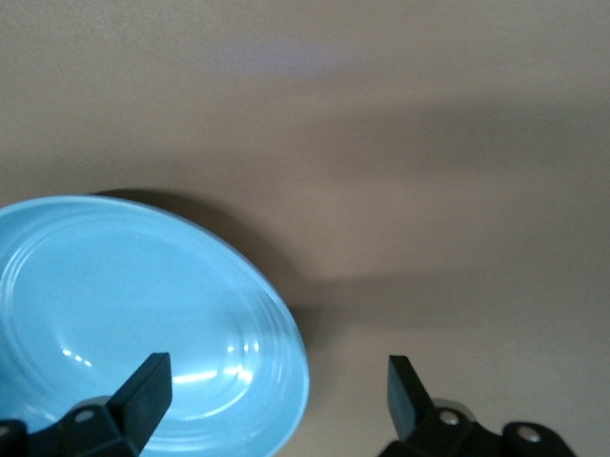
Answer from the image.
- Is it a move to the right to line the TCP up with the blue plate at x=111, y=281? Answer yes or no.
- no
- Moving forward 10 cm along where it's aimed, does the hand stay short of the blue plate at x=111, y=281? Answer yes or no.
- no
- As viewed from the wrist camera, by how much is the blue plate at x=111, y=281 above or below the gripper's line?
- It's 2.7 cm up.
